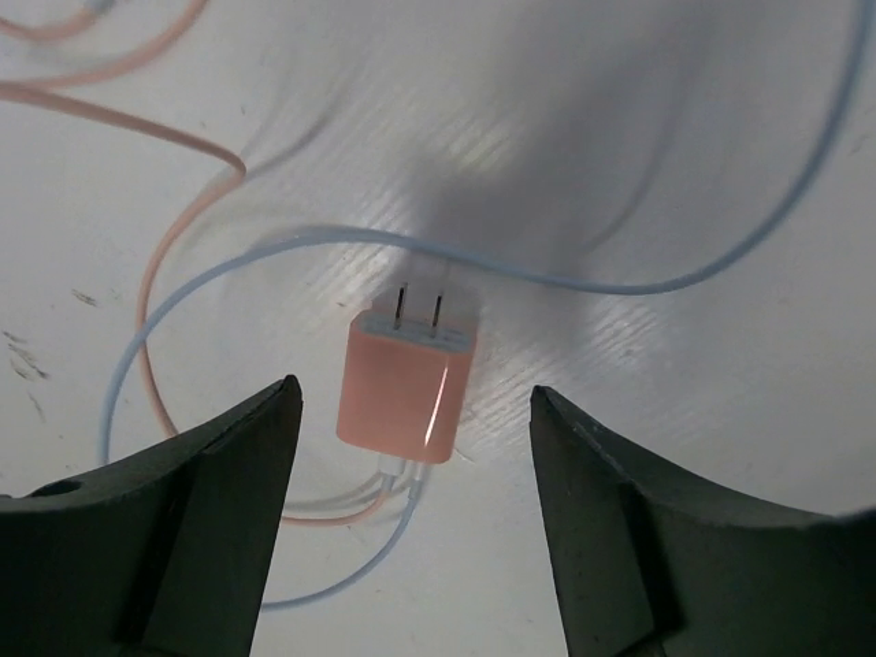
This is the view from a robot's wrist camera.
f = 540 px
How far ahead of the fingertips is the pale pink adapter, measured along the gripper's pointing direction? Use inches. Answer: Counting only the direction the gripper points, the pale pink adapter is ahead of the jaw tips by 0.8 in.
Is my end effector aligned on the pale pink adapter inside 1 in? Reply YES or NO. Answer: YES.
